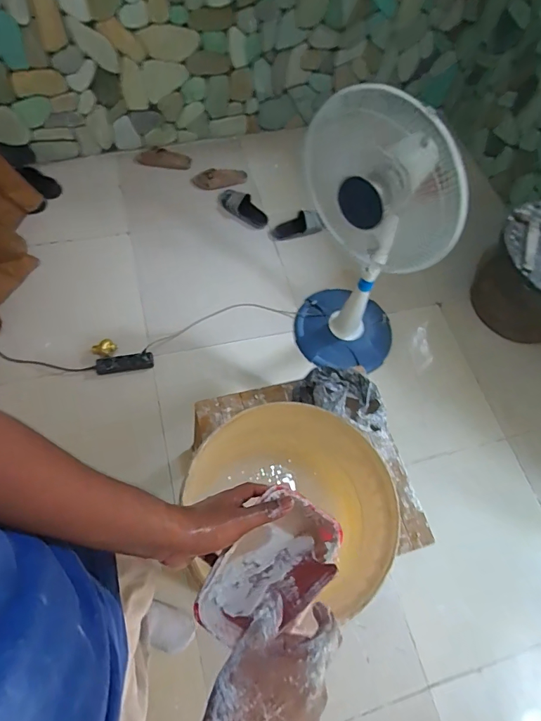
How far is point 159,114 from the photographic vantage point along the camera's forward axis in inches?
78.55

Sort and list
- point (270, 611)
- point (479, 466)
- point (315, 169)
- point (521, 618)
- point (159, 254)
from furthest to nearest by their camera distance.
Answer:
point (159, 254) > point (479, 466) > point (521, 618) > point (315, 169) > point (270, 611)

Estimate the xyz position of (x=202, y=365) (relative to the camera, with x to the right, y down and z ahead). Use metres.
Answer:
(-0.254, 0.017, 1.565)

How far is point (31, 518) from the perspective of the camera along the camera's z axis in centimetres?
34.6

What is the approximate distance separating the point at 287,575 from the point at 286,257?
5.212 ft

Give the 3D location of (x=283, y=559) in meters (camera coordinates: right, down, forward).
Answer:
(0.015, 0.228, 0.480)

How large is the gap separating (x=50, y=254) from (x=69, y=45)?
81.7 centimetres

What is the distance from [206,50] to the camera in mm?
1849

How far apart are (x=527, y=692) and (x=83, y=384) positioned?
5.448 feet

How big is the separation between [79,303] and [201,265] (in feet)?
1.790

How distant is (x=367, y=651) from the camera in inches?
48.30

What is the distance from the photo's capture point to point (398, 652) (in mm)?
1228

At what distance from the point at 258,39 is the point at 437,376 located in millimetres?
1676

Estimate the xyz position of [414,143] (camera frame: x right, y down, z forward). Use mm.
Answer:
(345, -523, 1006)

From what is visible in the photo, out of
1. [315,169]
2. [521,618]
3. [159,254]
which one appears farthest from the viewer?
[159,254]

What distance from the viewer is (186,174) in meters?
2.069

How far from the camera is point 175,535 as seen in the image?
1.271 feet

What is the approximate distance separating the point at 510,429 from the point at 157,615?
4.521ft

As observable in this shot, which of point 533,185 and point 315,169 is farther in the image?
point 533,185

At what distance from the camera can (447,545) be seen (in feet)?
4.473

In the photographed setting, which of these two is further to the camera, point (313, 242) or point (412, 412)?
point (313, 242)

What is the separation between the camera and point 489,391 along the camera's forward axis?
65.88 inches

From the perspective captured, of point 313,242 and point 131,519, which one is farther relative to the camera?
point 313,242
